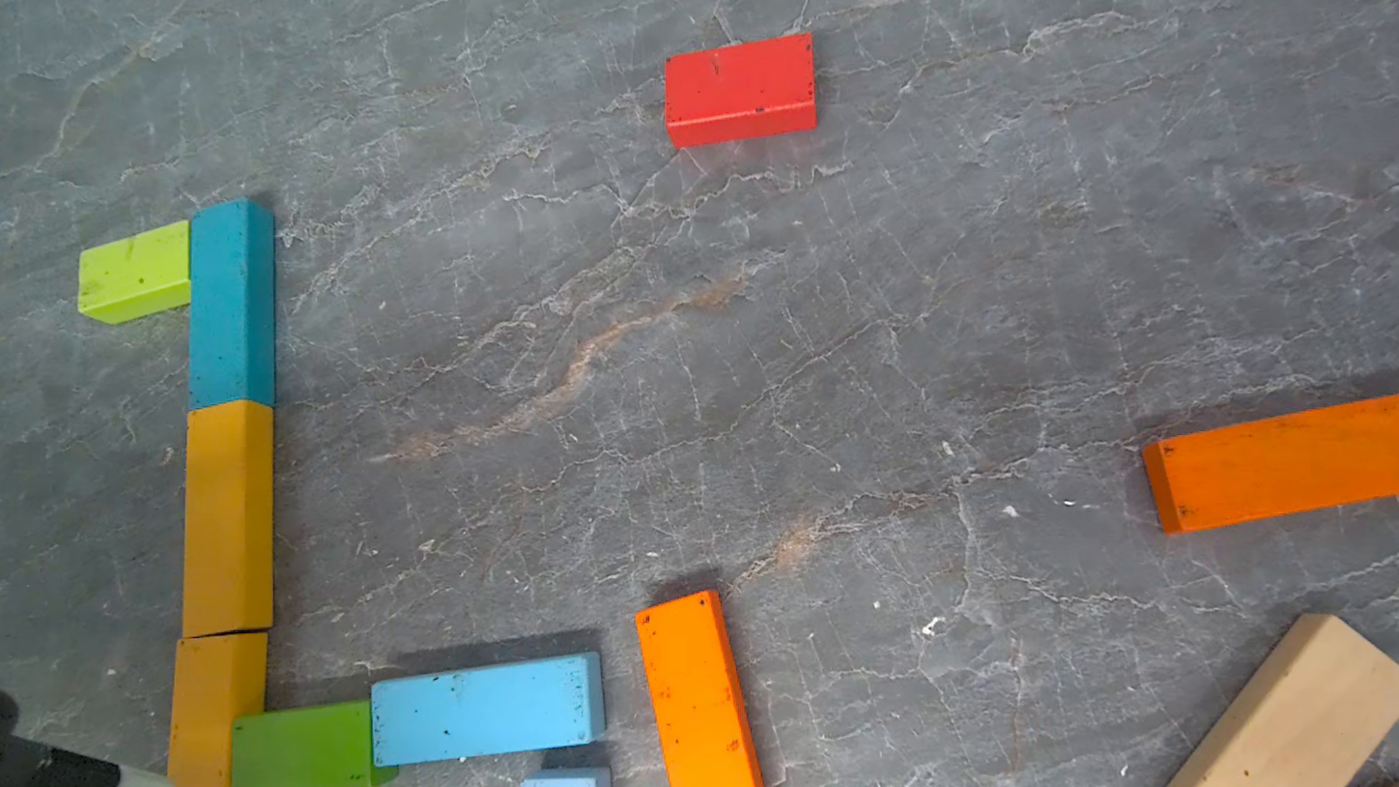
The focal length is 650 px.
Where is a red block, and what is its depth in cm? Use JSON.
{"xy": [738, 88], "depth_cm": 25.9}
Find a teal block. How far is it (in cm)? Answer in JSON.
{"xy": [230, 305], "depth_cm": 28.6}
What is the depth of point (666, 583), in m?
0.249
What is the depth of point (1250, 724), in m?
0.195
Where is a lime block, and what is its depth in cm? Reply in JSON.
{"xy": [134, 270], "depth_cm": 29.9}
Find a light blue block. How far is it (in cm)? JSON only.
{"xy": [484, 708], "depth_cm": 23.9}
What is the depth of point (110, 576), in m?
0.293
